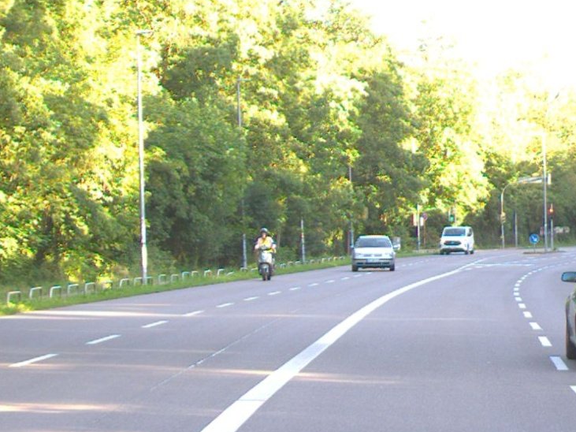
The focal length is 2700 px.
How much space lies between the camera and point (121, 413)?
852 inches

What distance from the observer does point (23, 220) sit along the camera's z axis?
77916mm

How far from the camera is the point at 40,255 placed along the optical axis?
78.3 m

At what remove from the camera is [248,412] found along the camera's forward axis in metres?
22.0
